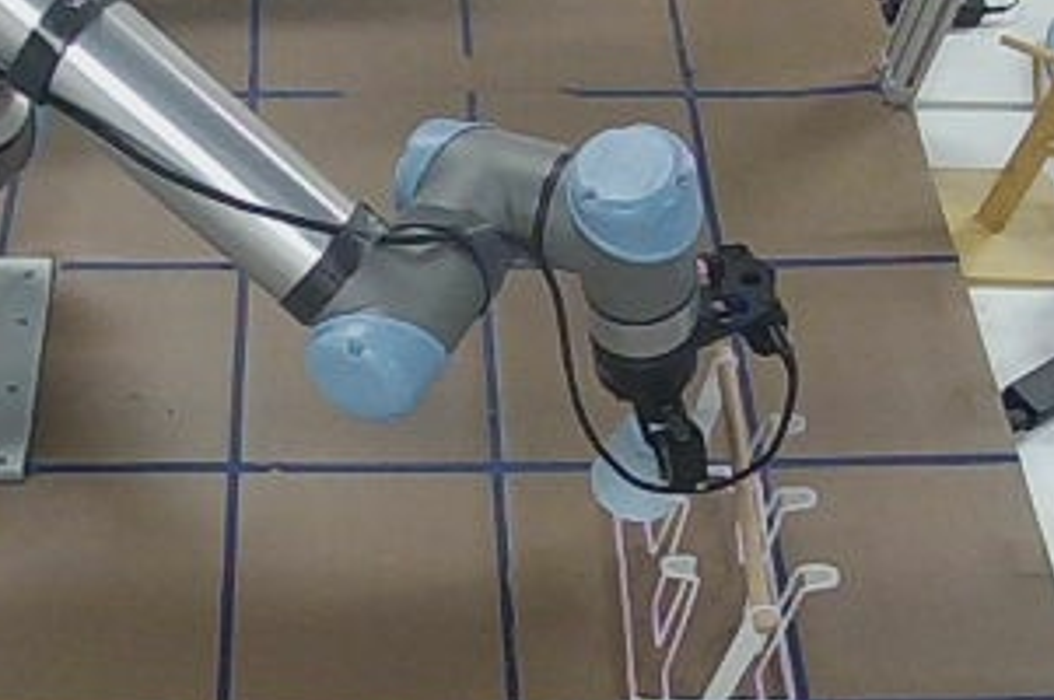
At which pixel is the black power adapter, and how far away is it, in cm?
(1052, 386), 128.3 cm
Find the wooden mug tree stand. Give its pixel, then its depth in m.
(1020, 222), 1.400 m
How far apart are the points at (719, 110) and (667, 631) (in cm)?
64.6
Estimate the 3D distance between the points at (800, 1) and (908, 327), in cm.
47.6
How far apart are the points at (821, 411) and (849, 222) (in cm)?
24.2
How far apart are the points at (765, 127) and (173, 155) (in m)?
0.885
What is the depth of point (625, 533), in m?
1.137
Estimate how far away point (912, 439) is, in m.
1.188
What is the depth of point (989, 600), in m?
1.107
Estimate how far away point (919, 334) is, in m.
1.251
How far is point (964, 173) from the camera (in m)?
1.445
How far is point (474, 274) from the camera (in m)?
0.778
